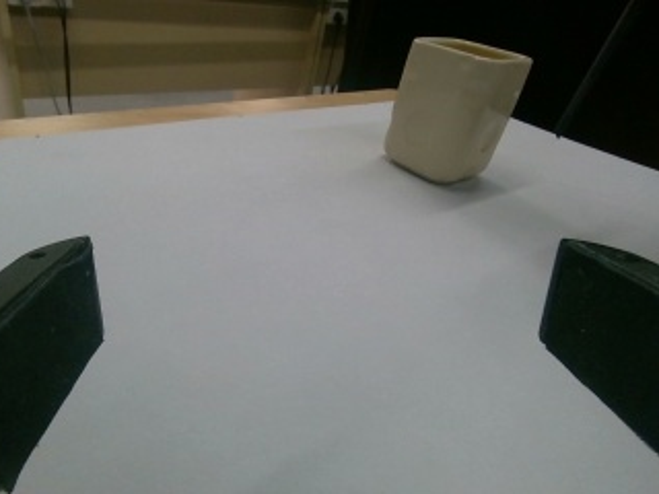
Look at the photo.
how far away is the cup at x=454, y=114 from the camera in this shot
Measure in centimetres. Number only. 36.0
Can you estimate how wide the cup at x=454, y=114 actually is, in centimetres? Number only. 9.4
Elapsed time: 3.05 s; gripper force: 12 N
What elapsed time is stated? 3.05 s
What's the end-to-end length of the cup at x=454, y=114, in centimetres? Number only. 13.3
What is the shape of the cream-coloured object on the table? It has a squarish form with rounded corners and an open top.
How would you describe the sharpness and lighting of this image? The image is somewhat soft and grainy, with dim indoor lighting.
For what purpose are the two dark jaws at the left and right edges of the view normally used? Gripping and holding objects
